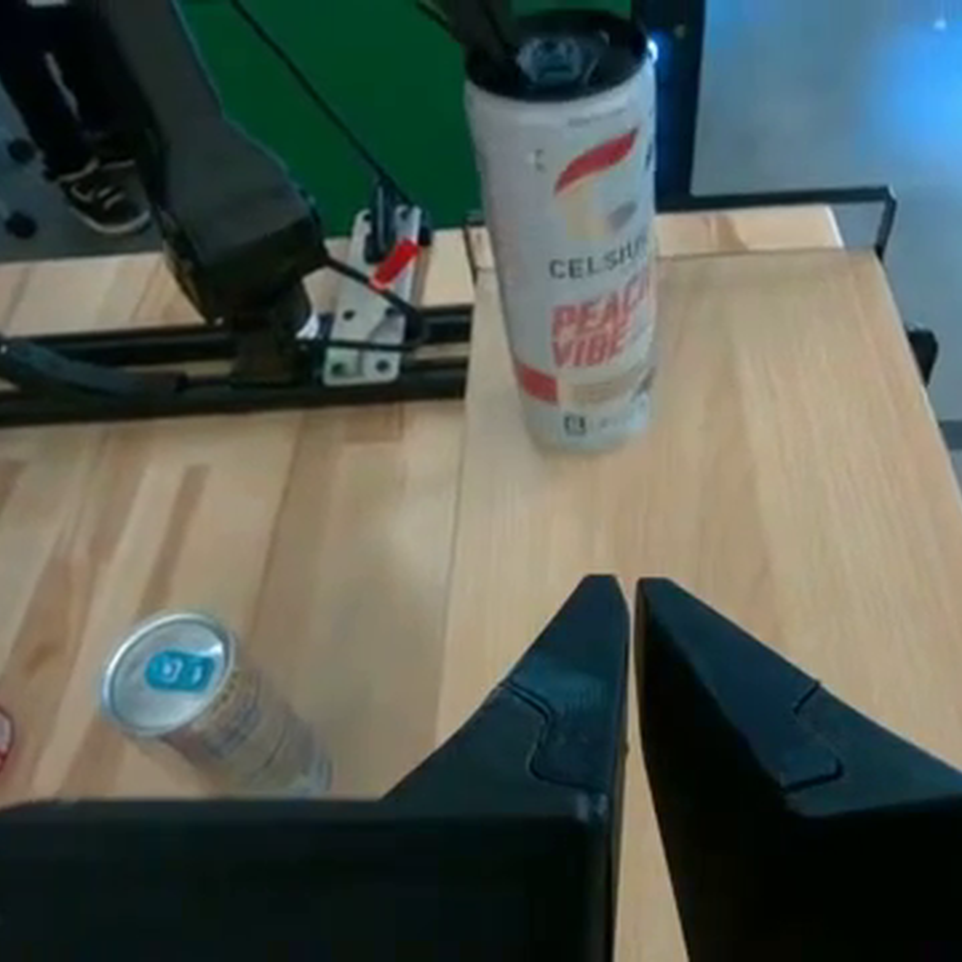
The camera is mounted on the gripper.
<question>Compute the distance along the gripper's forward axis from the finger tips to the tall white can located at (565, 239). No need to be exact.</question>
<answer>Around 21cm</answer>
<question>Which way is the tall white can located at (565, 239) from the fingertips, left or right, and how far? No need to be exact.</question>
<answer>Left by 1cm</answer>
